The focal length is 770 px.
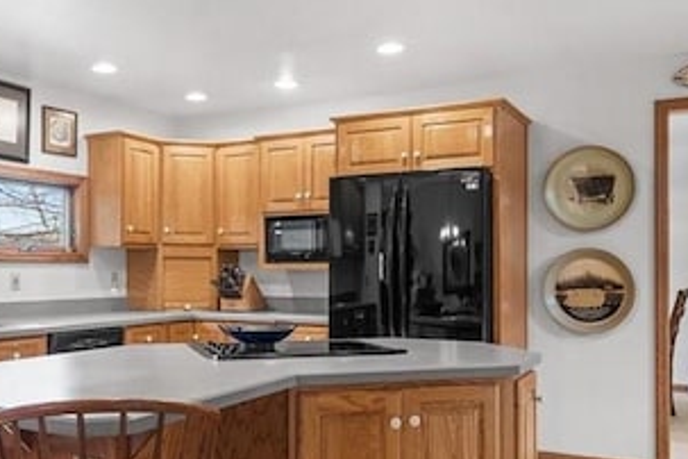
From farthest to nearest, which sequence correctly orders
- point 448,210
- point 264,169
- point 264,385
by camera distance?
point 264,169 → point 448,210 → point 264,385

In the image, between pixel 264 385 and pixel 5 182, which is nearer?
pixel 264 385

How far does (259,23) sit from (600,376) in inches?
112

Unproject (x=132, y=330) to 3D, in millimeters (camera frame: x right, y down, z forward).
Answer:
(-1343, 641, 4767)

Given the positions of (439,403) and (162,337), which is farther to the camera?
(162,337)

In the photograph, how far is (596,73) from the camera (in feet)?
15.9

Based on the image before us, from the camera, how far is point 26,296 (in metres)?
4.76

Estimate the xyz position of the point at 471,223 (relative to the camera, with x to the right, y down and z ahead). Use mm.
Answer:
(673, -25, 4315)

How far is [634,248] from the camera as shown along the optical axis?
4.72 metres

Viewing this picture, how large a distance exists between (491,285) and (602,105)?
4.47 ft

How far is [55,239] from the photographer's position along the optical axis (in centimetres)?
508

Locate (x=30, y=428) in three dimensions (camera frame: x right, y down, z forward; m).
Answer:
(-0.78, 0.50, 1.84)

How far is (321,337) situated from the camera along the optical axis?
15.9 ft

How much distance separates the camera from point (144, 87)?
17.2ft

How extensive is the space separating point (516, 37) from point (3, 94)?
3.05m

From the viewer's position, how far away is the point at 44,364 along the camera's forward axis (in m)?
2.42

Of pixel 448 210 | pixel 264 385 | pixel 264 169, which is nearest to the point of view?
pixel 264 385

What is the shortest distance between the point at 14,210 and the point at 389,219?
7.82 ft

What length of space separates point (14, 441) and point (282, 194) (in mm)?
3941

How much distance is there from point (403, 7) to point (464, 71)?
131 cm

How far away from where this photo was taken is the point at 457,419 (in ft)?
8.09

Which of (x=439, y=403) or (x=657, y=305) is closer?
(x=439, y=403)

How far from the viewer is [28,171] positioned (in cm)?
480
